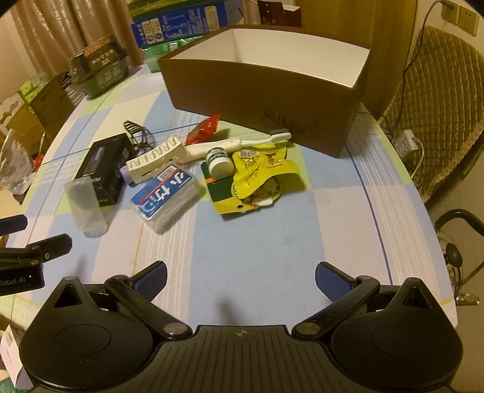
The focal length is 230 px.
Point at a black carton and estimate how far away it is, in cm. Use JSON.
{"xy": [108, 154], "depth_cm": 30.8}
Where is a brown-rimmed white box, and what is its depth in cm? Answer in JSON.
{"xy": [268, 78], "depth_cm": 25.5}
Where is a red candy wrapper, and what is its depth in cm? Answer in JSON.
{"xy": [202, 133], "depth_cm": 32.0}
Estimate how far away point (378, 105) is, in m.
0.815
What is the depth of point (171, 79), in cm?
35.0
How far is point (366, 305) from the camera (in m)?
0.071
